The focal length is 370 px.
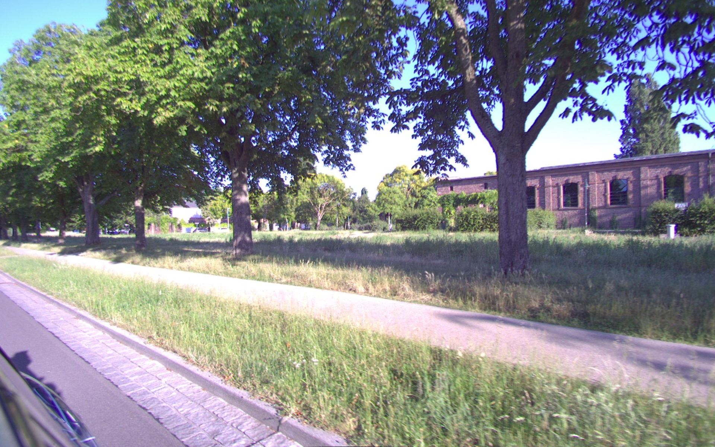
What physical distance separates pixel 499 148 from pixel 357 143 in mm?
9221

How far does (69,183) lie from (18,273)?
95.3 ft

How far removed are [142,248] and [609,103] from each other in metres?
17.6

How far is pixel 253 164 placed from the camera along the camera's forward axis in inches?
616

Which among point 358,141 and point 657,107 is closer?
point 657,107

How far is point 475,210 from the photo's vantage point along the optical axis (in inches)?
1252

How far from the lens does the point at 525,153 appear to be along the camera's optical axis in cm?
723

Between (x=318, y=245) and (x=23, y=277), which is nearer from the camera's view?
(x=23, y=277)

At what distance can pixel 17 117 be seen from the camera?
997 inches

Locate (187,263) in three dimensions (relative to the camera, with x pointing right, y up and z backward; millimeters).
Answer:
(-4979, -1232, -11257)

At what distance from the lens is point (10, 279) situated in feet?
33.3

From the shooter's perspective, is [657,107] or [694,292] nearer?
[694,292]

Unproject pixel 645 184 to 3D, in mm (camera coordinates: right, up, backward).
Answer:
(28149, 3487, -35618)

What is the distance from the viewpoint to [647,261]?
6941 millimetres

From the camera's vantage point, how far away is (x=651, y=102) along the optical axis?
7986 millimetres

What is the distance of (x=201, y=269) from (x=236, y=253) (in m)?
2.38

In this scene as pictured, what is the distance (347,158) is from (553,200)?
110ft

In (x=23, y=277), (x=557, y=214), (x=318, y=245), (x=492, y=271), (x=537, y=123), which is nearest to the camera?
(x=492, y=271)

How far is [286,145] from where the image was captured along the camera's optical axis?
50.2 feet

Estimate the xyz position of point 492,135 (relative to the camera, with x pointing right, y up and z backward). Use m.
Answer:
(2.79, 1.69, -7.40)

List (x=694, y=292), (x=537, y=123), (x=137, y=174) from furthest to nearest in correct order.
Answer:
(x=137, y=174)
(x=537, y=123)
(x=694, y=292)

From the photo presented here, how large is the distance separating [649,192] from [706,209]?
14.7 m

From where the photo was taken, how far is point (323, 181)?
56.2 metres
